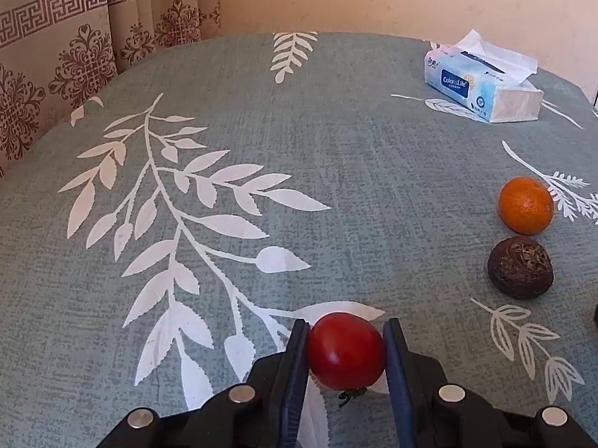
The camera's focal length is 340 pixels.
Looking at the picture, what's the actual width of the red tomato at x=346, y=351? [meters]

Probably around 0.028 meters.

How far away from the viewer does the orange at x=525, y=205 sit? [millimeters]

196 millimeters from the camera.

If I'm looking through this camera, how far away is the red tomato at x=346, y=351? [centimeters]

10.6 centimeters.

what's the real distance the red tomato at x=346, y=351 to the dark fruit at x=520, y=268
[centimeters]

11.2 centimeters or so.

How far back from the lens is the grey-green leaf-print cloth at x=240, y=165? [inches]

About 9.4 inches.

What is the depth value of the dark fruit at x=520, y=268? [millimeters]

Close to 165 millimeters.

